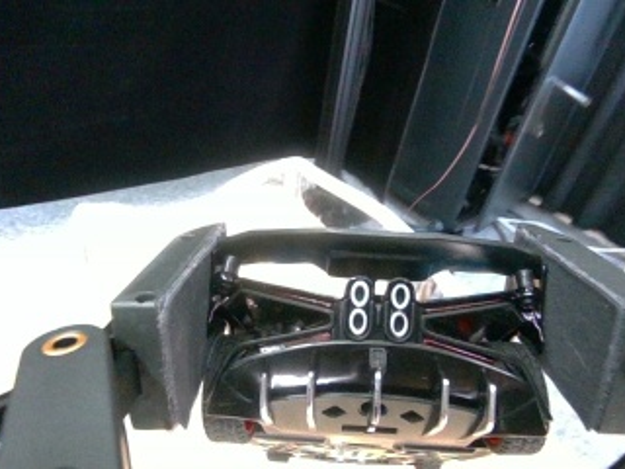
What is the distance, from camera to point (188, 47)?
3.987ft

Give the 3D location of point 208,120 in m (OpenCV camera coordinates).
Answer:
(-0.335, -0.367, 1.374)

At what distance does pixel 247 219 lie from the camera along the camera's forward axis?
37.5cm

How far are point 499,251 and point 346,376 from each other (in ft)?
0.14

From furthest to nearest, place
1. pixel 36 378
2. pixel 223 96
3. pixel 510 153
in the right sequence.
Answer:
pixel 510 153 > pixel 223 96 > pixel 36 378

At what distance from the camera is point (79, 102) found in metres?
1.13

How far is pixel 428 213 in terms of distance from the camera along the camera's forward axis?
5.489 ft

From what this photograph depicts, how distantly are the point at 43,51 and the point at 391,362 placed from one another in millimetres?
1248

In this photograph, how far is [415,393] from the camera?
0.08 metres

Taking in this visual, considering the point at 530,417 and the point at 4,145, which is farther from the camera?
the point at 4,145

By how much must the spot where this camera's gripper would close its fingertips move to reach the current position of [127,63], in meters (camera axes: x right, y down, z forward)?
(-0.507, -0.465, 1.037)

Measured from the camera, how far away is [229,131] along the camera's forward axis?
1.45 meters

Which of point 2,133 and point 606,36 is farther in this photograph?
point 606,36

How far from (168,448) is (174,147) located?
1.15m

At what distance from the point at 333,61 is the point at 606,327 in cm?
149.3

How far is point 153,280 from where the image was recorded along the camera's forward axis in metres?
0.08

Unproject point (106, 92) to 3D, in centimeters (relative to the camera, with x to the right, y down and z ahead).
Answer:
(-55.6, -38.3, 115.8)

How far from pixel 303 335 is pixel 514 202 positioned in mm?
2022

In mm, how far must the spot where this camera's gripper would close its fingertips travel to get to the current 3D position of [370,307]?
30

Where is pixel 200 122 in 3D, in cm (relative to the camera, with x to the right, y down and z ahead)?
(-35.7, -35.8, 136.2)

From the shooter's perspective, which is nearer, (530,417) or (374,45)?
(530,417)

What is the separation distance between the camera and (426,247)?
0.09 metres

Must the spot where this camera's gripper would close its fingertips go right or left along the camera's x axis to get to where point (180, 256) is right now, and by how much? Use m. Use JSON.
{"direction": "left", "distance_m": 0.039}

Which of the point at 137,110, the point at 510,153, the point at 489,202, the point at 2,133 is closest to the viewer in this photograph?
the point at 2,133

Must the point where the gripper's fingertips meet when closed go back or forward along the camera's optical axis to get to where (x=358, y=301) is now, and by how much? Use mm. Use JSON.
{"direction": "back", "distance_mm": 29}

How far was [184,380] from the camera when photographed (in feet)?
0.26

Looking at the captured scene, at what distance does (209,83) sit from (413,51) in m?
0.65
